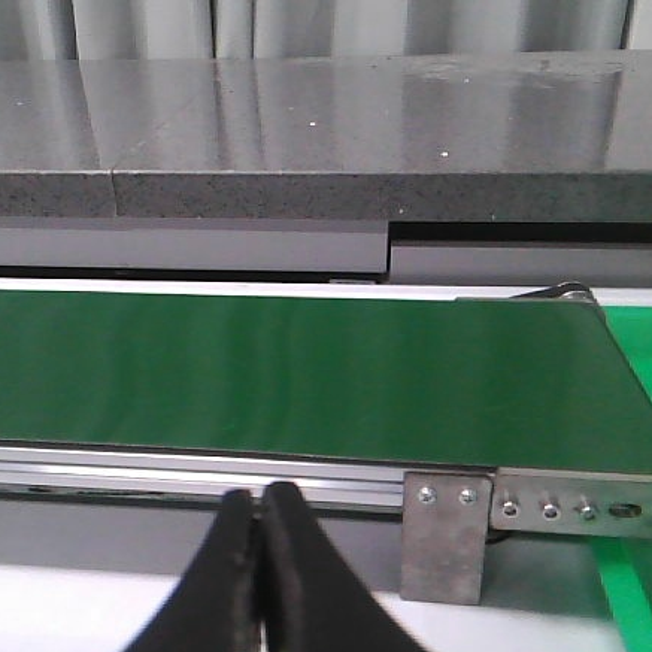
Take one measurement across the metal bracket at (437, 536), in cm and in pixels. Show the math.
Actual span ≈ 3.2 cm
Opposite edges: (403, 535), (485, 538)
Span in pixels = √((485 - 403)² + (538 - 535)²) = 82 px
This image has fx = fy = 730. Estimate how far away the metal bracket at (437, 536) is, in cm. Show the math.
Distance = focal length × actual span / span in pixels = 730 × 3.2 / 82 = 28.5 cm
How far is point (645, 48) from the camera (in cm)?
105.9
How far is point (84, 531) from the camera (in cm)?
36.3
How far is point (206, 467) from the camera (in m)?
0.302
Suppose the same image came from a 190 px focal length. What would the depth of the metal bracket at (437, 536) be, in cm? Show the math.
Distance = focal length × actual span / span in pixels = 190 × 3.2 / 82 = 7.4 cm
